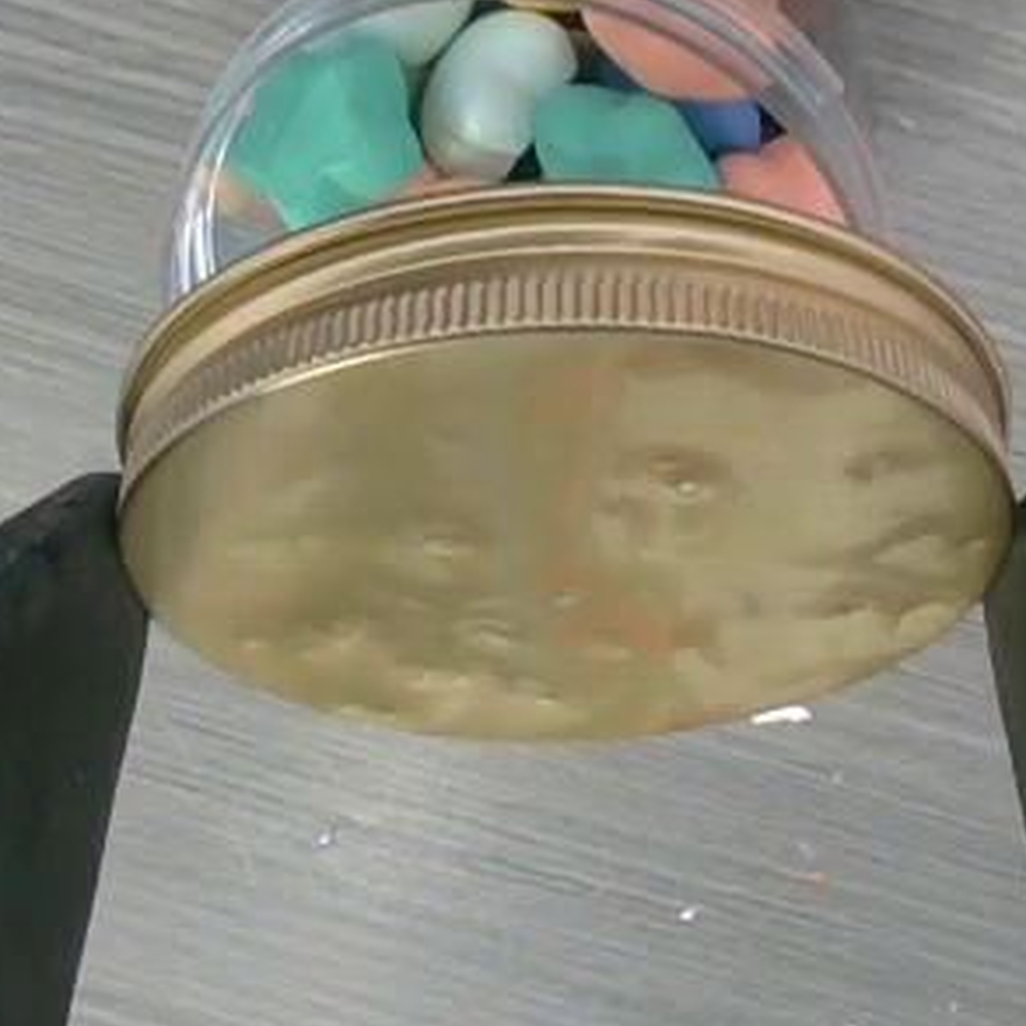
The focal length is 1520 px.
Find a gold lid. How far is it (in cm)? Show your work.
Location: (562, 435)
Edges: (124, 463), (1003, 463)
Size in the image = 1003 - 124 = 879 px
Real size ≈ 7.6 cm
Depth = focal length * real size / size in the image = 1520 * 7.6 / 879 = 13.1 cm
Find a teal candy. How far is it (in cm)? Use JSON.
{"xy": [327, 152], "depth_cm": 16.9}
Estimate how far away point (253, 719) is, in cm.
30.0
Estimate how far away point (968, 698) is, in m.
0.274
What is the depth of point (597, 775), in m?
0.296
